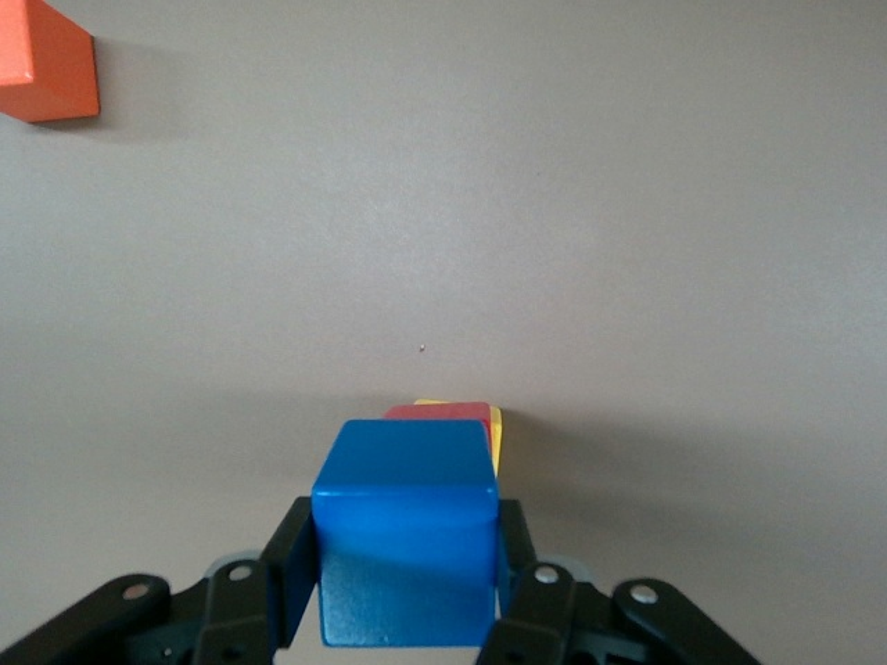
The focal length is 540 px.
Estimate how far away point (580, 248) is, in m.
0.309
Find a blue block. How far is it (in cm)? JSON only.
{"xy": [406, 547], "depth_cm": 13.9}
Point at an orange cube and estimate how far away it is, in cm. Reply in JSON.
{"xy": [46, 63], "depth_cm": 28.7}
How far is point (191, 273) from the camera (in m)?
0.327
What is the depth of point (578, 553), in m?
0.316
